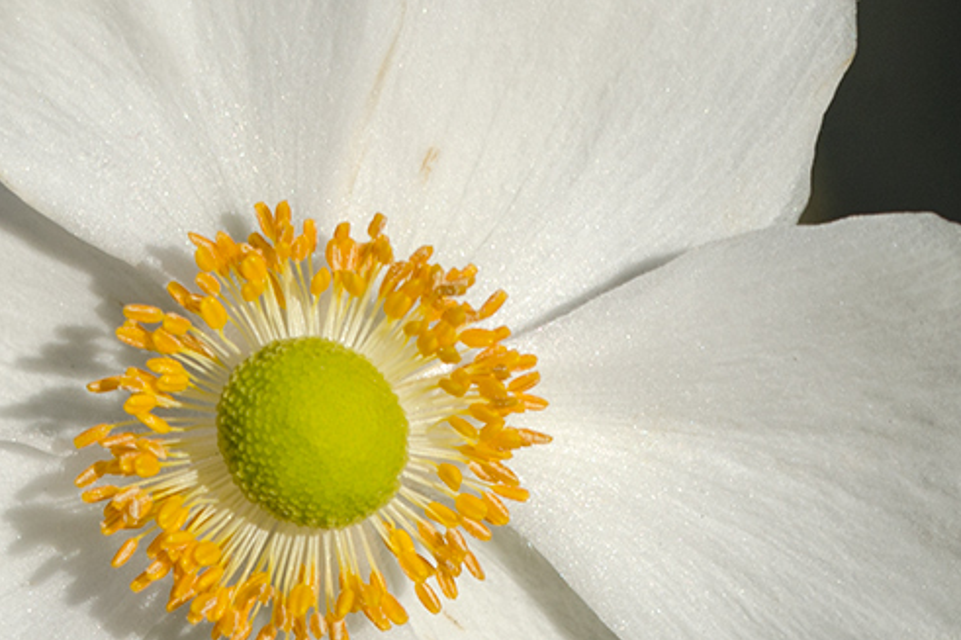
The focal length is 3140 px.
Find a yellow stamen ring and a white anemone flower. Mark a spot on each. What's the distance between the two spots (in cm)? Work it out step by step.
Yellow stamen ring: pixel (308, 433), depth ≈ 14.4 cm
White anemone flower: pixel (292, 439), depth ≈ 14.4 cm
Offset in the image plane ≈ 0.1 cm
Depth offset = 14.4 - 14.4 = 0.0 cm
Straight-line distance = sqrt(offset in the image plane^2 + depth offset^2) = sqrt(0.1^2 + 0.0^2) = 0.1 cm
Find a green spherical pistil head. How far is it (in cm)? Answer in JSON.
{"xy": [312, 431], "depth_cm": 14.4}
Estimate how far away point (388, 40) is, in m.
0.140
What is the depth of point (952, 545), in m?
0.135
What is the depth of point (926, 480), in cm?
13.6
